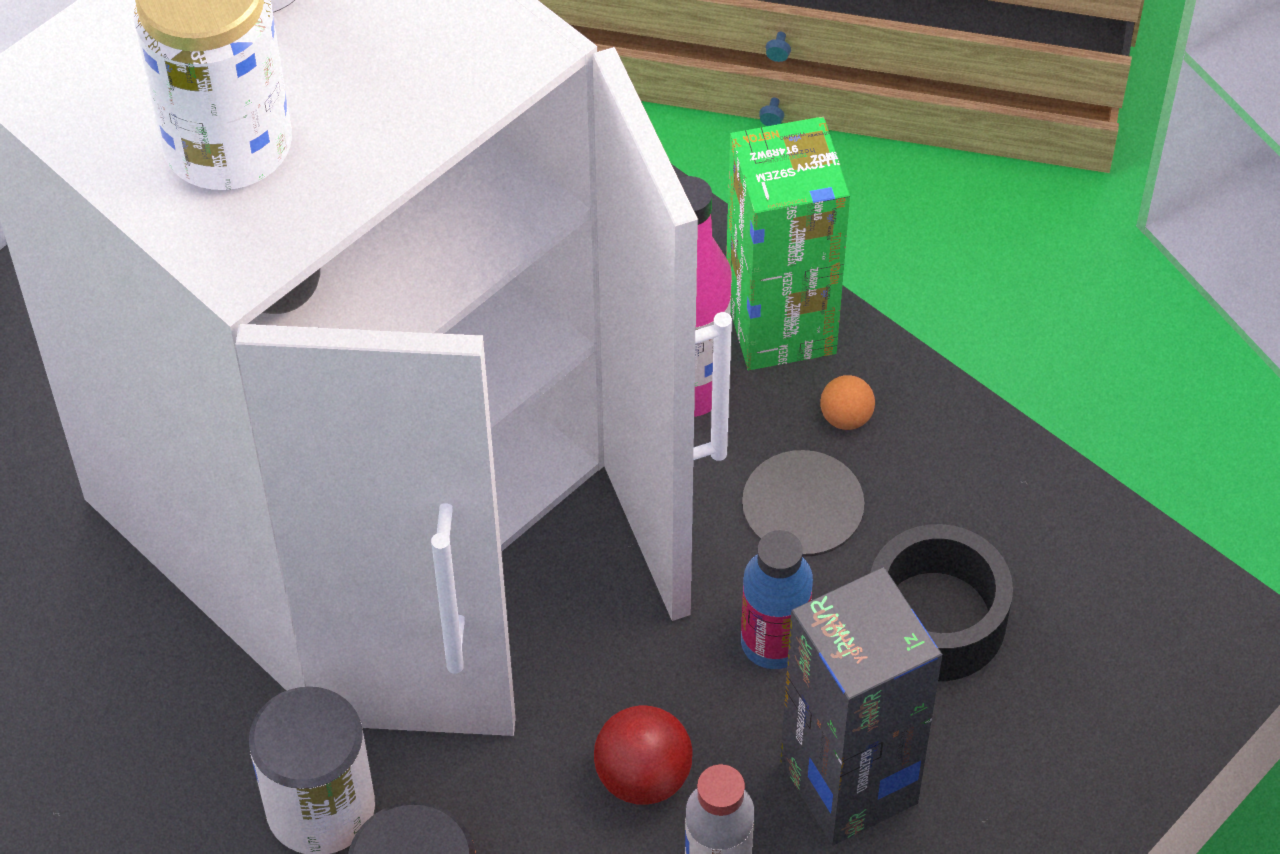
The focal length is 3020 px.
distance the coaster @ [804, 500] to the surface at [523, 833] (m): 0.3
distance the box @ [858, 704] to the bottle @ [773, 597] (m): 0.2
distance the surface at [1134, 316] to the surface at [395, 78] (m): 1.6
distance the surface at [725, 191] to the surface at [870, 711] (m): 1.5
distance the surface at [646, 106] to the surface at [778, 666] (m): 1.4
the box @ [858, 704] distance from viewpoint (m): 1.9
